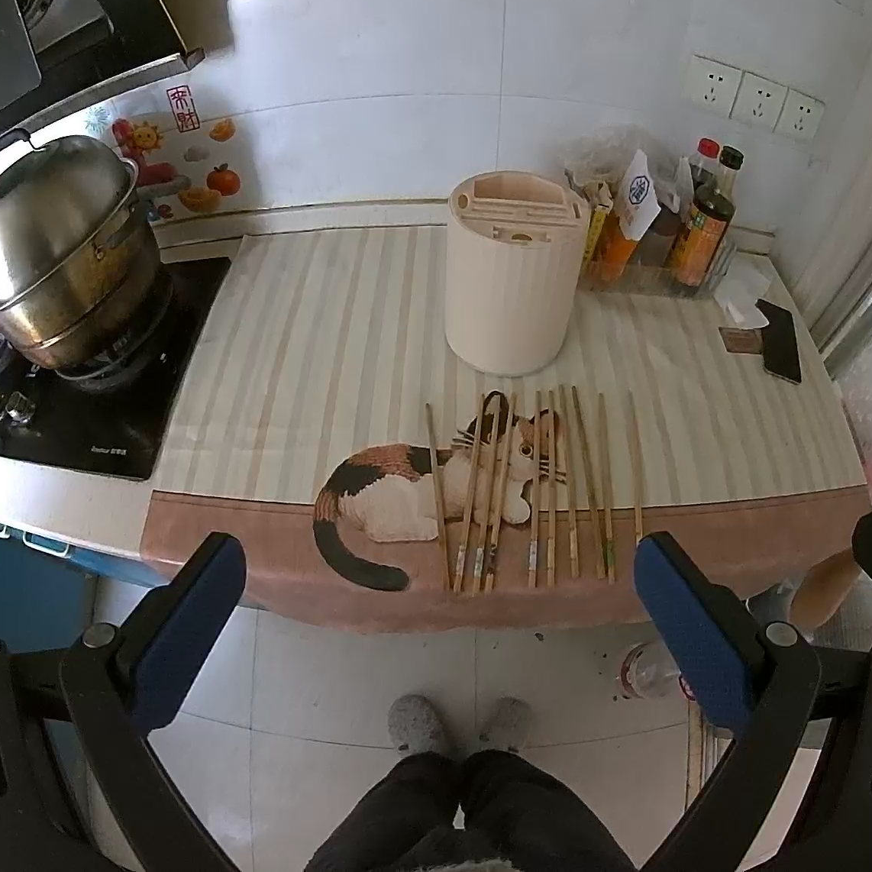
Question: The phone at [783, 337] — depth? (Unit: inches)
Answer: 23.8 in

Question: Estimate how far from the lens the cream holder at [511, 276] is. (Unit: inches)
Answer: 17.3 in

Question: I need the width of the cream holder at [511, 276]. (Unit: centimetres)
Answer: 14.4 cm

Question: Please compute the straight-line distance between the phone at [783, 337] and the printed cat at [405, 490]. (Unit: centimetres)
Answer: 64.2 cm

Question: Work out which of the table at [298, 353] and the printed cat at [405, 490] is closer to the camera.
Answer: The printed cat

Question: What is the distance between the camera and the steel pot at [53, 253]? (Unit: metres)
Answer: 0.378 m

